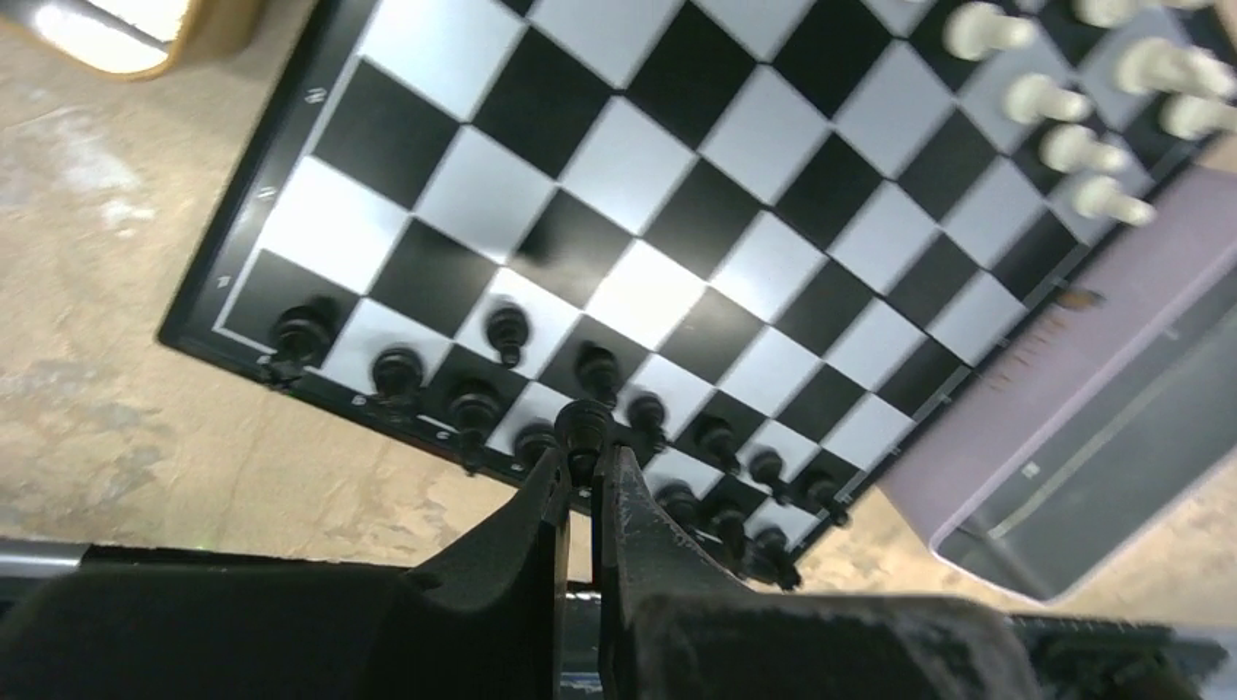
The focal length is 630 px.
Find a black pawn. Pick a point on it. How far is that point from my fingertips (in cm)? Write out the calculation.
Where the fingertips would meet: at (595, 462), depth ≈ 14.8 cm
Black pawn: at (508, 321), depth ≈ 21.0 cm
Ahead = object depth − fingertip depth = 21.0 − 14.8 = 6.2 cm
Right of the fingertips ≈ -3.2 cm
Down from the fingertips ≈ -3.6 cm
Distance = √(ahead² + right² + down²) = √(6.2² + (-3.2)² + (-3.6)²) = 7.9 cm
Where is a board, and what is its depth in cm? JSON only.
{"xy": [749, 193], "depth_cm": 20.7}
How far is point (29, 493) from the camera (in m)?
0.223
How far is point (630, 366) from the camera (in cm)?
23.0
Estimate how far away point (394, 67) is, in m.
0.168
